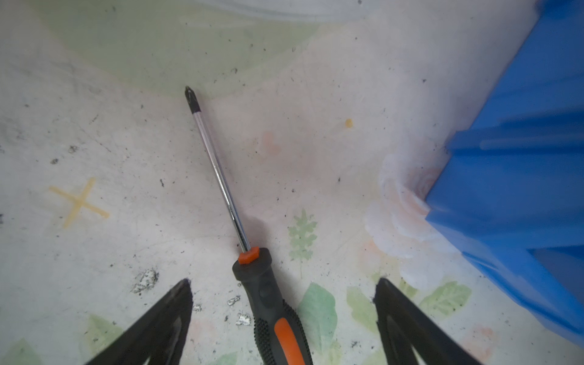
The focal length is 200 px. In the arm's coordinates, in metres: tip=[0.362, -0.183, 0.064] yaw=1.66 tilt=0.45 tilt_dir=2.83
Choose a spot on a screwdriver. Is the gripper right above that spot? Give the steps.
Screwdriver: at (271, 303)
Going straight down, the gripper lands at: (272, 257)
Offset right in the image ~ -0.001 m
Offset up in the image ~ -0.025 m
Image right, in the arm's axes = (cos(yaw), sin(yaw)) = (cos(1.66), sin(1.66)) = (-0.089, 0.996)
Image up, in the arm's axes = (-sin(yaw), cos(yaw)) = (-0.996, -0.089)
Move = offset right * image right + offset up * image up = -0.001 * (-0.089, 0.996) + (-0.025) * (-0.996, -0.089) = (0.025, 0.001) m
Target = tip + move = (0.362, -0.183) + (0.025, 0.001) = (0.387, -0.182) m
Distance to move = sqrt(0.025**2 + 0.001**2) = 0.025 m
Lined up (within 0.02 m)? 0.025 >= 0.02, so no
